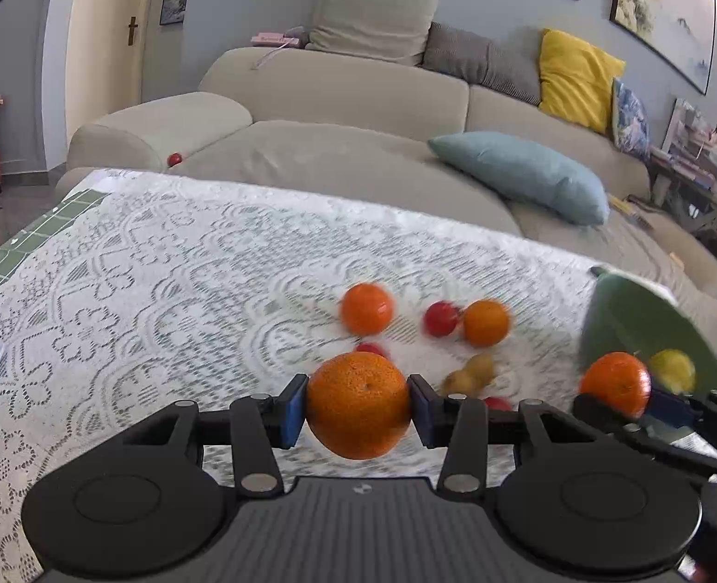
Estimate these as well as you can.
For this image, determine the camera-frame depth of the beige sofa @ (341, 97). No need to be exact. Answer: about 107 centimetres
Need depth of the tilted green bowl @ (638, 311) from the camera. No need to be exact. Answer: about 31 centimetres
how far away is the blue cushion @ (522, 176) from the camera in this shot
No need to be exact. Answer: about 68 centimetres
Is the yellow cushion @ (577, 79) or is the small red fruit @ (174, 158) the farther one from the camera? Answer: the yellow cushion
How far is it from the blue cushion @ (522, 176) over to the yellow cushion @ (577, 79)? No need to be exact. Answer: about 87 centimetres
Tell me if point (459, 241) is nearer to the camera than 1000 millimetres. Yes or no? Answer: yes
